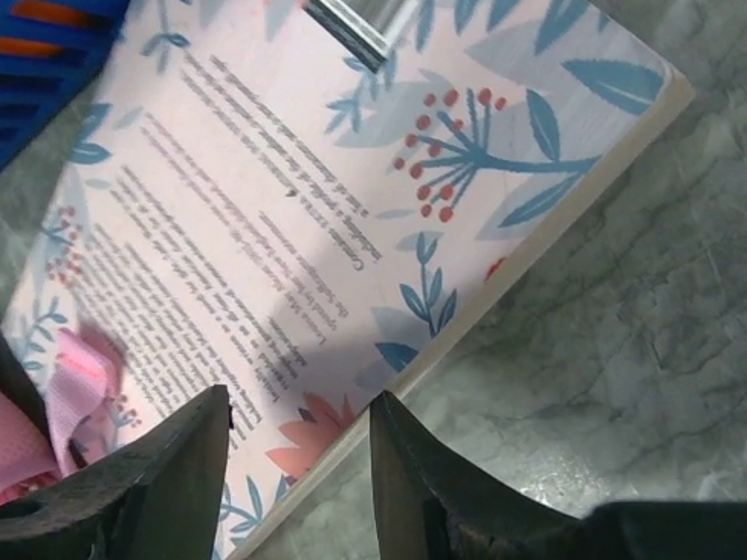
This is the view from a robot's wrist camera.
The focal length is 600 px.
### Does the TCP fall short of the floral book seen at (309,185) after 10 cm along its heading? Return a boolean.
False

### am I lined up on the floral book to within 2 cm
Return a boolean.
False

